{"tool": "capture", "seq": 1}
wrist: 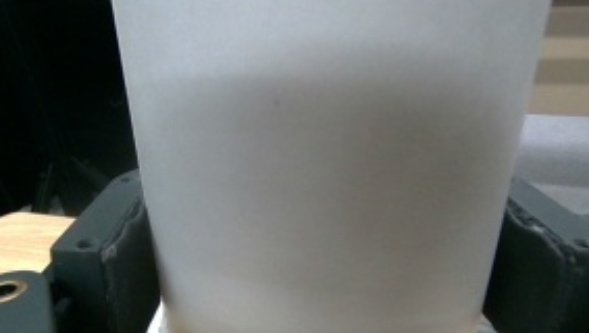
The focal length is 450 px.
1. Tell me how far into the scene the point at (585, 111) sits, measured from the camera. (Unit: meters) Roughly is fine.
1.4 metres
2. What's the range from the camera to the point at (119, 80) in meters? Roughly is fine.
1.3 metres
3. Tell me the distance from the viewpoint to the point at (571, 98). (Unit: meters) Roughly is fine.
1.4 metres
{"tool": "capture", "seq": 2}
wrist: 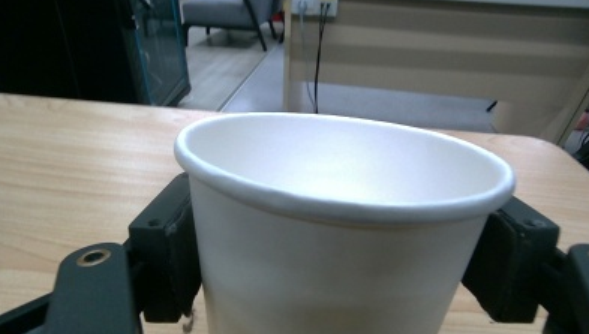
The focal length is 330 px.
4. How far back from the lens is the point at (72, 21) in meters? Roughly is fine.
1.1 metres
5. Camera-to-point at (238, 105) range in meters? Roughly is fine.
2.0 metres
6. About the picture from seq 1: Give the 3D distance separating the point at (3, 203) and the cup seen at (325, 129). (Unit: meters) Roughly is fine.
1.5 metres
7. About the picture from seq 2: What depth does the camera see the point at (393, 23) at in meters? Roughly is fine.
1.2 metres
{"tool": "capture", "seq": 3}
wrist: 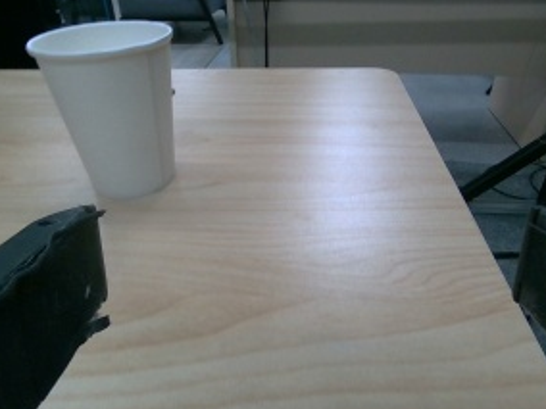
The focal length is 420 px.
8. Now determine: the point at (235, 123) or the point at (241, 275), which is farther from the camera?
the point at (235, 123)
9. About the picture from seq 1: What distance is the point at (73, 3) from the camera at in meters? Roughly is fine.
1.2 metres
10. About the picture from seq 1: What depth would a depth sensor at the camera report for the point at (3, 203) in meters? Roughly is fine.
1.3 metres
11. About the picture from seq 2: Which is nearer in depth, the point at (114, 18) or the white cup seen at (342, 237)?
the white cup seen at (342, 237)
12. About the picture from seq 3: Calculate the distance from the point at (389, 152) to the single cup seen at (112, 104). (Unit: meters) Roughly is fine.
0.2 metres
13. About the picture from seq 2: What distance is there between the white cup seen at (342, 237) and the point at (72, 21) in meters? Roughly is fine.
1.4 metres
